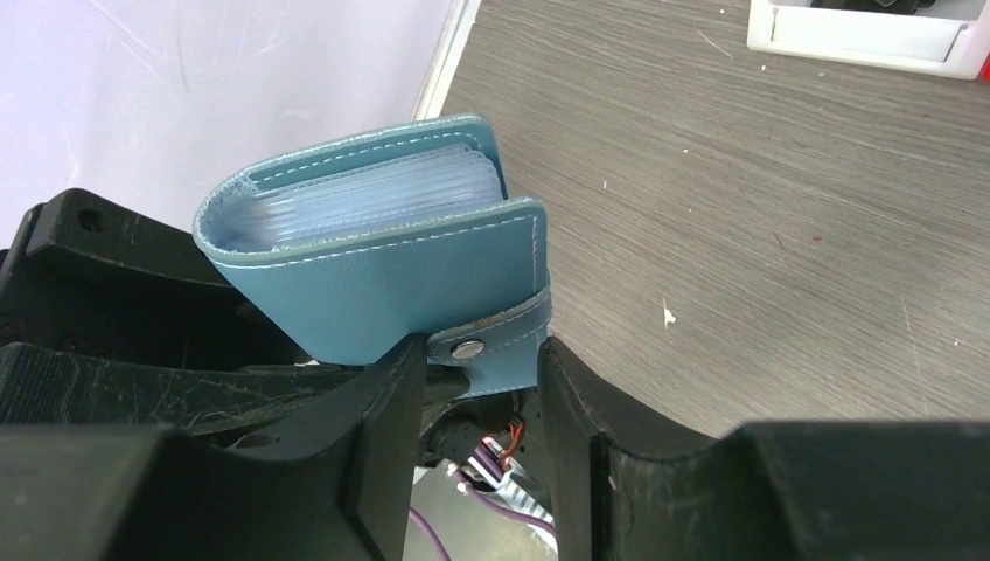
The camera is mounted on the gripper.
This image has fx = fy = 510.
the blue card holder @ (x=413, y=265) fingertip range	4.4 centimeters.
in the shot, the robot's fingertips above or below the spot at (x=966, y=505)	Above.
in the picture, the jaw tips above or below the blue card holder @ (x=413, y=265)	Below.
